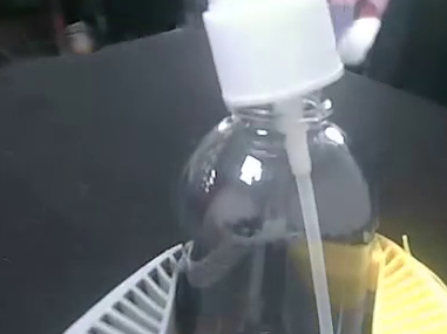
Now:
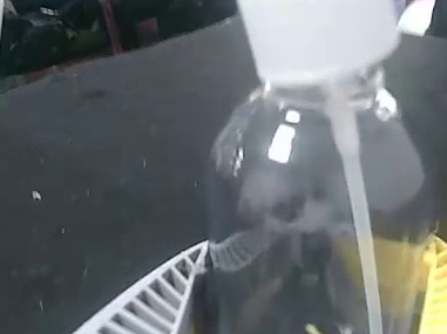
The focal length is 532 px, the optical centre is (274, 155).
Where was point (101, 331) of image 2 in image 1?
on the gripper
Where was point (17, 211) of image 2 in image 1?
out of view
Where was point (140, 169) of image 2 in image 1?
[79, 191]
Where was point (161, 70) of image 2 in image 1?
[106, 79]
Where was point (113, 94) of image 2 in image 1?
[55, 102]
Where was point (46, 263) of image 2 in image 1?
out of view
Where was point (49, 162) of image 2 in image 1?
out of view
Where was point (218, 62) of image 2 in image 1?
[165, 75]
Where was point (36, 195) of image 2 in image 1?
out of view
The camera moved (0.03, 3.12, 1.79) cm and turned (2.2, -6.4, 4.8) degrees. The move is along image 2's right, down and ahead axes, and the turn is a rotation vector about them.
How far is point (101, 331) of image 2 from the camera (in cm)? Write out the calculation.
In image 1: it moves with the camera, so can't triangulate
Depth ≈ 9.3 cm
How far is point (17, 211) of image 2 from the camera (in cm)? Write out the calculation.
In image 1: out of view, so can't triangulate
Depth ≈ 24.9 cm
